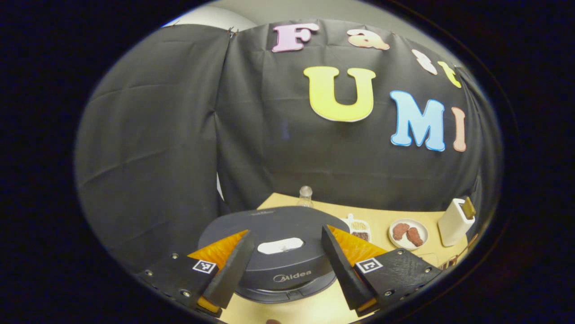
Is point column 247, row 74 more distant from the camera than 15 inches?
Yep.
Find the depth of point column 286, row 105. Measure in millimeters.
664 millimeters.
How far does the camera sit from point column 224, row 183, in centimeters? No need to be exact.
84 centimeters.
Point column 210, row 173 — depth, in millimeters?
737 millimeters.
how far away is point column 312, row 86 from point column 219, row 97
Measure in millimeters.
550 millimeters.
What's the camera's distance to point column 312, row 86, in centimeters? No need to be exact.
60 centimeters.
